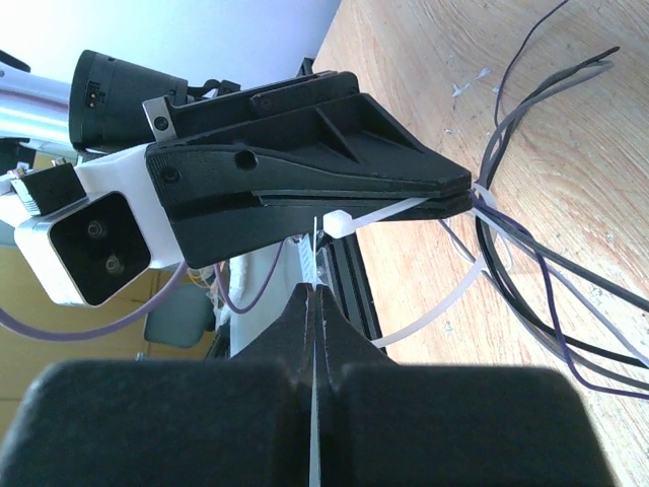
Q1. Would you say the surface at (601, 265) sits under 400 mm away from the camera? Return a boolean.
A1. true

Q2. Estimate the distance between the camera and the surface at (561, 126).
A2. 243 mm

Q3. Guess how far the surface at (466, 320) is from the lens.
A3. 286 mm

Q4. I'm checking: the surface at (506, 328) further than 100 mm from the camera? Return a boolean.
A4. true

